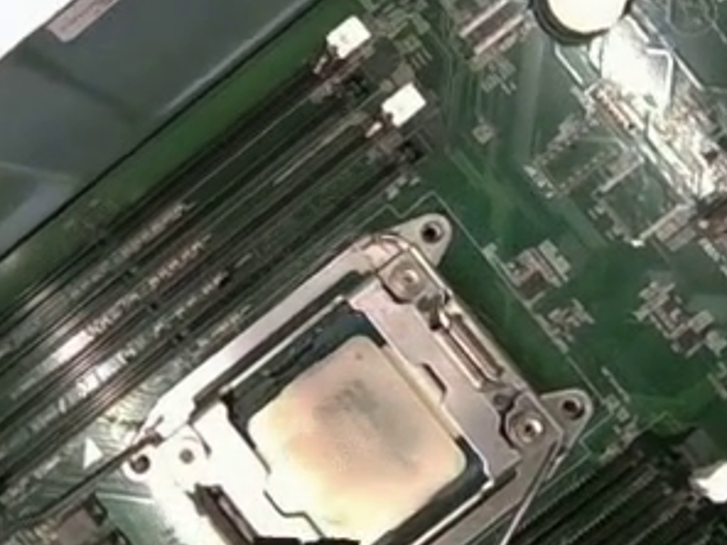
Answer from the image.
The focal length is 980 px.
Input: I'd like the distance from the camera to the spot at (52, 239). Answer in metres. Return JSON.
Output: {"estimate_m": 0.241}
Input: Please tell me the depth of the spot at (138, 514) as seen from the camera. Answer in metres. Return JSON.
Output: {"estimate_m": 0.247}
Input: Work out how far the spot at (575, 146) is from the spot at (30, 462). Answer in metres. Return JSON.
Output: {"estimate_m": 0.159}
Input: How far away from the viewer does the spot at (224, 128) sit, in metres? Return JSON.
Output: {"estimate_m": 0.241}
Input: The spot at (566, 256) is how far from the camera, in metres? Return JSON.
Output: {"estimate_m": 0.250}
